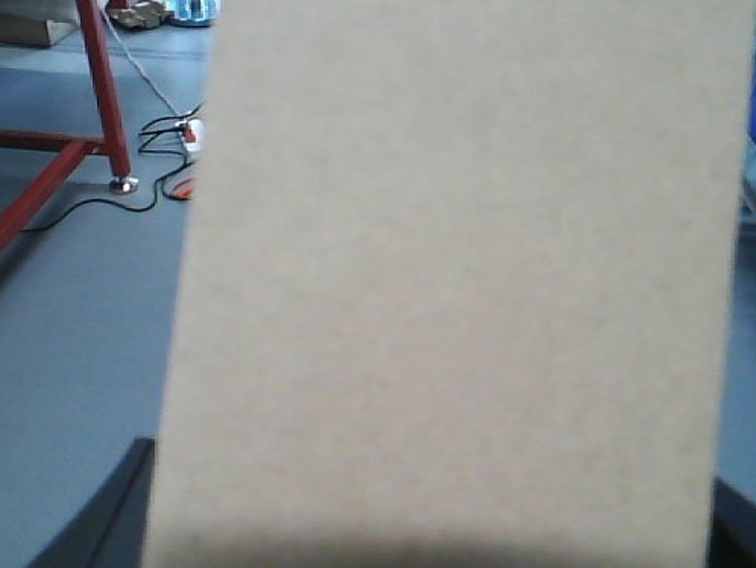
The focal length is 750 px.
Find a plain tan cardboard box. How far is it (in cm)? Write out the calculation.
Position in the image: (434, 460)
Endpoints: (183, 280), (722, 331)
Apparent size = √((722 - 183)² + (331 - 280)²) = 541 px
Actual size ≈ 5.4 cm
Distance from the camera = focal length · actual size / apparent size = 750 · 5.4 / 541 = 7.5 cm
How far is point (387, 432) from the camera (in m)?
0.074
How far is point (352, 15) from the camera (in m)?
0.076
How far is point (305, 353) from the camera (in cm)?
7.5
